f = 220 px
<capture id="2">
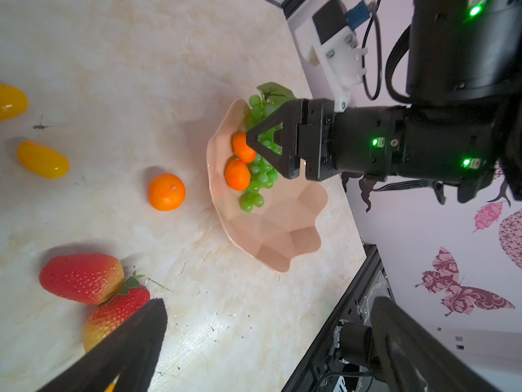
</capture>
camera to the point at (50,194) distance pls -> Around 20.9 centimetres.
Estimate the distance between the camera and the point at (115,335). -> Around 7.6 centimetres.
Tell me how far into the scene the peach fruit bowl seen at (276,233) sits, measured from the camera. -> Around 36.9 centimetres.
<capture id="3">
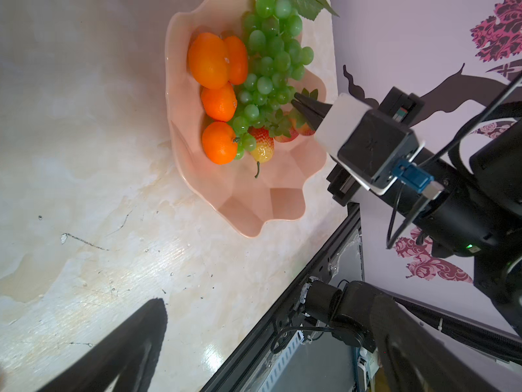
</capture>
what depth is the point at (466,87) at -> Around 41.9 centimetres.
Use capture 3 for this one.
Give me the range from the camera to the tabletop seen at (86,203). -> Around 18.3 centimetres.
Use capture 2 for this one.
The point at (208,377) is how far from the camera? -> Around 27.5 centimetres.
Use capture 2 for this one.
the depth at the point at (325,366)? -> Around 40.5 centimetres.
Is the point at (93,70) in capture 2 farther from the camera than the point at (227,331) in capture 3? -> No.
